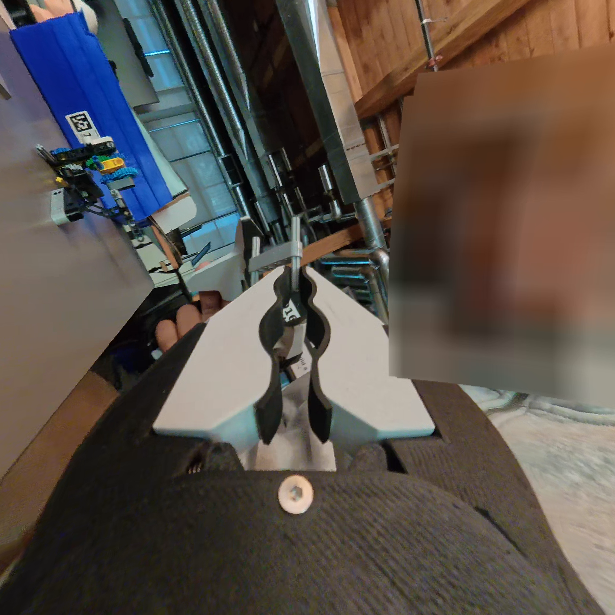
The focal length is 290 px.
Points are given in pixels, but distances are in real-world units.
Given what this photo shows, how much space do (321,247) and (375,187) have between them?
0.850 m

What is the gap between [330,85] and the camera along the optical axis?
2.565 meters

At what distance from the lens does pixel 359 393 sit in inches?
2.90

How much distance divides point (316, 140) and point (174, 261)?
3.110 metres

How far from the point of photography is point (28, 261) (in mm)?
121

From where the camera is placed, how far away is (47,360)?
101mm

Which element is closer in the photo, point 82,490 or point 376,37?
point 82,490

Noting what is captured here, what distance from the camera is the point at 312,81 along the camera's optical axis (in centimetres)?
265.0

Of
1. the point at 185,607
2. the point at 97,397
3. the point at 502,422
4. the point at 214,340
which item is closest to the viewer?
the point at 185,607

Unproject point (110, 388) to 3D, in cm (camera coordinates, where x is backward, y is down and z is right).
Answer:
(-16.5, 4.6, -11.2)

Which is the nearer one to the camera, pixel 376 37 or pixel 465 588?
pixel 465 588

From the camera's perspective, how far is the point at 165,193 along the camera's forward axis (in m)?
0.481

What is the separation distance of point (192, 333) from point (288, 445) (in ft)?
0.618

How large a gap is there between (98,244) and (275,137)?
16.942ft

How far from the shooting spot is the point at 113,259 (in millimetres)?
315

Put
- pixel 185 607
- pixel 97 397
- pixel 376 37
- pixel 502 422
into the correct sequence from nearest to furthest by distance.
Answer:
1. pixel 185 607
2. pixel 97 397
3. pixel 502 422
4. pixel 376 37

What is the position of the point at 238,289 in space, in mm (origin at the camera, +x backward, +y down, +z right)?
(-245, -16, -59)

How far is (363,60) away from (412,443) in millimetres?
4059

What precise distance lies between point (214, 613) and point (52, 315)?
0.426ft

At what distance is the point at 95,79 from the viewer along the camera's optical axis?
1.360 ft

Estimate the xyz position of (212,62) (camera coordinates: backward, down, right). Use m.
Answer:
(-4.633, -4.078, -1.585)

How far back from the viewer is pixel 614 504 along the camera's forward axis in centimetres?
16.5
